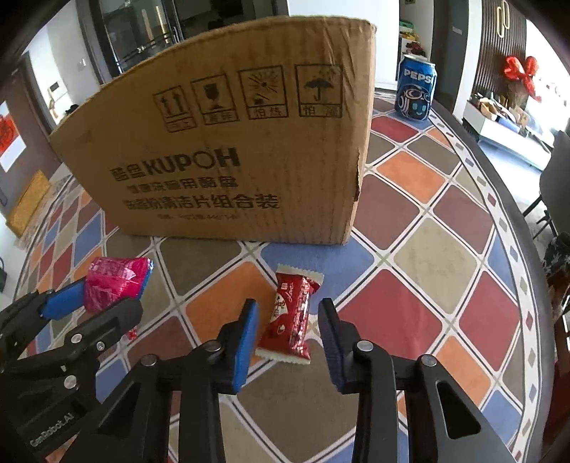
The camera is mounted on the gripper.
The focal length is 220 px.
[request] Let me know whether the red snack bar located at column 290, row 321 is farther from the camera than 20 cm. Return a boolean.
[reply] False
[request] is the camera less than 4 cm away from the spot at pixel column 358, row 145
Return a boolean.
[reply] False
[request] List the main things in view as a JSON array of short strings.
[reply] ["cardboard box", "drink can", "small red packet with white ends", "pinkish-red wrapped item", "table with a multicoloured tile pattern", "black gripper with blue-tipped fingers", "red bow"]
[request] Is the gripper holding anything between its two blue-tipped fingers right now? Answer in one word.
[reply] No
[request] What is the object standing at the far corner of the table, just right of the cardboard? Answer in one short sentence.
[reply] It is a blue drink can.
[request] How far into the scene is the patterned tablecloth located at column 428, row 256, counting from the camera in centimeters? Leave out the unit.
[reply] 15.6
